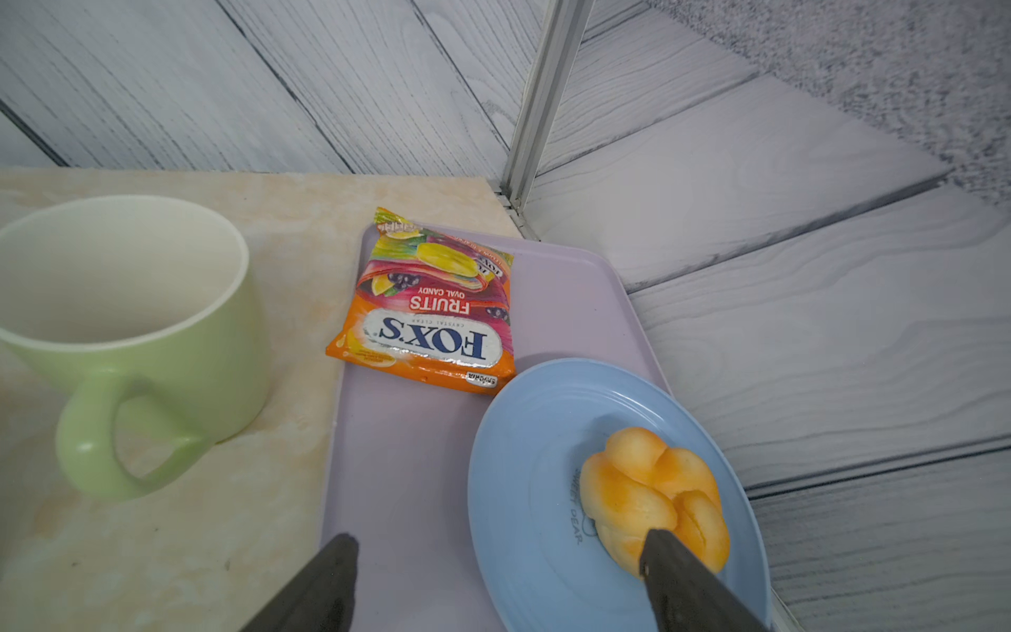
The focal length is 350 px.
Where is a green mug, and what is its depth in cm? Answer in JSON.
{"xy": [138, 244], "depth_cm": 16.5}
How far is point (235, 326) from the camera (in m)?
0.15
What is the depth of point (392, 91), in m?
0.37
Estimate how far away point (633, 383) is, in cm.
27.4
